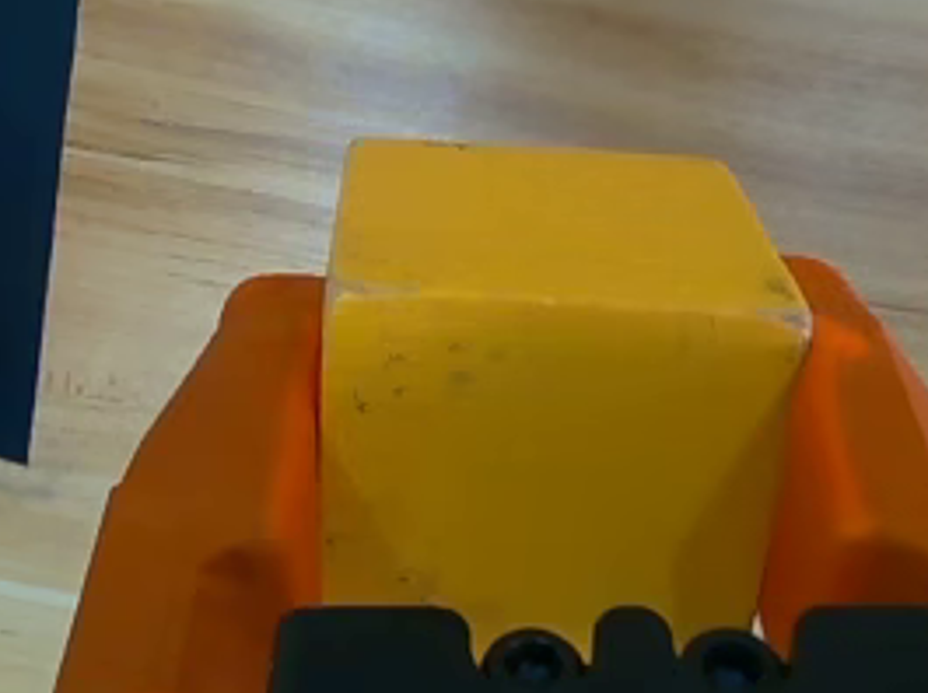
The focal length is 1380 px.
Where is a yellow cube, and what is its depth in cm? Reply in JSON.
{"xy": [565, 334], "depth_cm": 12.0}
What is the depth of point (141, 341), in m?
0.266
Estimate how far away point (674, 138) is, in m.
0.245
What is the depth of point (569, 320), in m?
0.120
